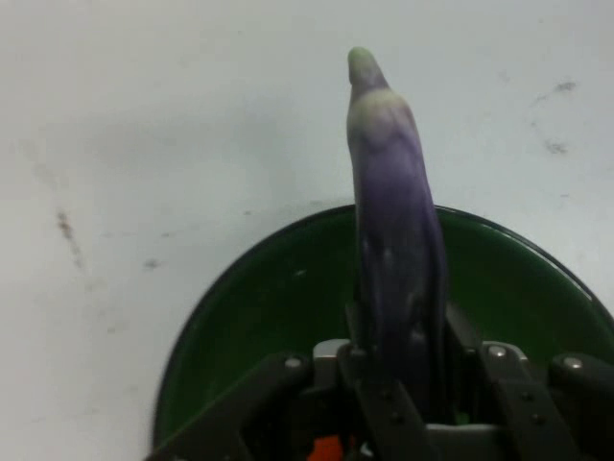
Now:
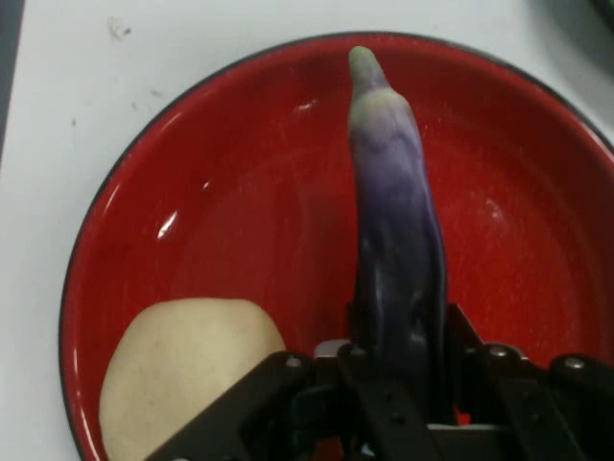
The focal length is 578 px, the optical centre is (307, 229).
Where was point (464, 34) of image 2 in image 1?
out of view
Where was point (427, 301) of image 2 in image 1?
moved
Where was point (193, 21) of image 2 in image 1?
out of view
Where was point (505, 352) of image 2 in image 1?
on the gripper
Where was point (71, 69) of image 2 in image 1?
out of view
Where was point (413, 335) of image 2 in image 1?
moved
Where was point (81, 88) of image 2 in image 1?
out of view
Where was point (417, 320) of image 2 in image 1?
moved
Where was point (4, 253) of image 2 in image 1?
out of view
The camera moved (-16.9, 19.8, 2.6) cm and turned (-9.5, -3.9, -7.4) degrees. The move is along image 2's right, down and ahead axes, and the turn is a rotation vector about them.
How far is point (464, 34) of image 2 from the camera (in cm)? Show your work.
In image 1: out of view, so can't triangulate
Depth by eye ≈ 27.9 cm
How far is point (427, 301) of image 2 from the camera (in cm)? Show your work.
In image 1: it moved, so can't triangulate
Depth by eye ≈ 16.0 cm
